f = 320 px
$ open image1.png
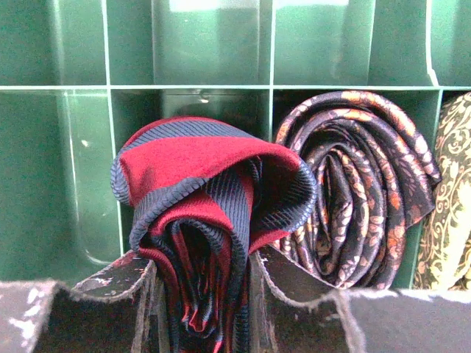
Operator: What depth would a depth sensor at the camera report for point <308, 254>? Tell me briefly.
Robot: Looking through the camera, point <308, 254> is about 14.5 cm away.
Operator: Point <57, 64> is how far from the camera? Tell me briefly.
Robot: Point <57, 64> lies at roughly 17.4 cm from the camera.
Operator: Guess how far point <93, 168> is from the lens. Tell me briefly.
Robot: The camera is separated from point <93, 168> by 18.8 cm.
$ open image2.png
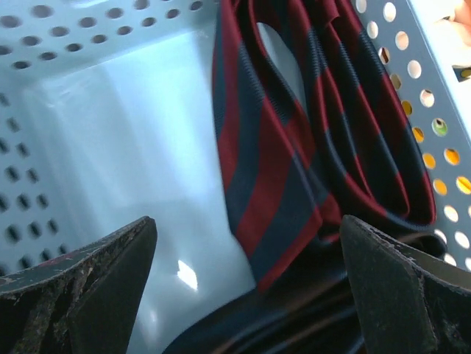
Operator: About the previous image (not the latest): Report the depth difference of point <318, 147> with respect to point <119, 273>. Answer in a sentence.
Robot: Measured from the camera, point <318, 147> sits behind point <119, 273> by 5.7 cm.
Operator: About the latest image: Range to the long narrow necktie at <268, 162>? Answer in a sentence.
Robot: From where the picture was taken, the long narrow necktie at <268, 162> is about 16.8 cm away.
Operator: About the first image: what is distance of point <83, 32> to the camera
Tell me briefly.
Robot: The camera sees point <83, 32> at a depth of 17.1 cm.
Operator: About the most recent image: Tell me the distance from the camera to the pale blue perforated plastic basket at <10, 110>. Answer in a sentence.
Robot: The camera sees the pale blue perforated plastic basket at <10, 110> at a depth of 17.7 cm.
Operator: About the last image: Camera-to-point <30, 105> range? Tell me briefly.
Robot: The depth of point <30, 105> is 19.4 cm.
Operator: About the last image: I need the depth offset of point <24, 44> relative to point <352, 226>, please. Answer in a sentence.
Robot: Point <24, 44> is farther from the camera than point <352, 226> by 3.1 cm.
